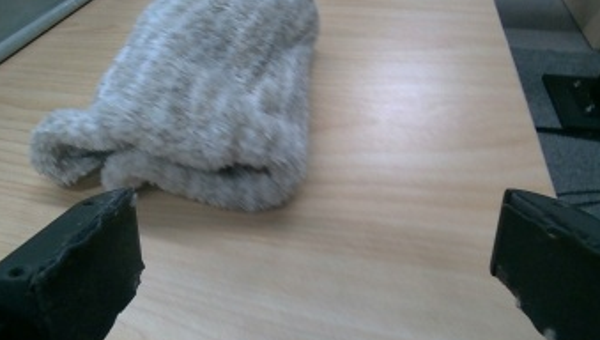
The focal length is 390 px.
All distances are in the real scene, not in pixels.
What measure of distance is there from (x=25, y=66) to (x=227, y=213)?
8.62 inches

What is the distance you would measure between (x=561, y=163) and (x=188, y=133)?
1.263 metres

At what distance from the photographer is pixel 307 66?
0.215 meters

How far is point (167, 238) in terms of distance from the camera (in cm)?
16.2

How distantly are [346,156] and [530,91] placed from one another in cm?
142.3

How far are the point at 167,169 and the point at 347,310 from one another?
0.095m

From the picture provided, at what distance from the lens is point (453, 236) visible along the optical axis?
15.9 centimetres

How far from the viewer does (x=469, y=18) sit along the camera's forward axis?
298 mm

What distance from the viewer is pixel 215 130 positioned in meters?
0.152

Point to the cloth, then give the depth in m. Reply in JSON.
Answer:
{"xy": [202, 101], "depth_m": 0.159}

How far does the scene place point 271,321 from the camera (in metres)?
0.135

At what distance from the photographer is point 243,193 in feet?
0.548

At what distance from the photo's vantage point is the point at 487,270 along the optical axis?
148mm

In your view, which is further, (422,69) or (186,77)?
(422,69)

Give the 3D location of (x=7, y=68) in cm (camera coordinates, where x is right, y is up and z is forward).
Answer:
(-21.4, 7.5, 27.3)

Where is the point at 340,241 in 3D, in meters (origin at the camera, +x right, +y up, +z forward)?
(0.017, -0.029, 0.158)

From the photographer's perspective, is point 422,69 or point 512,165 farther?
point 422,69

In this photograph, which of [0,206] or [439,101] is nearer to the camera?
[0,206]
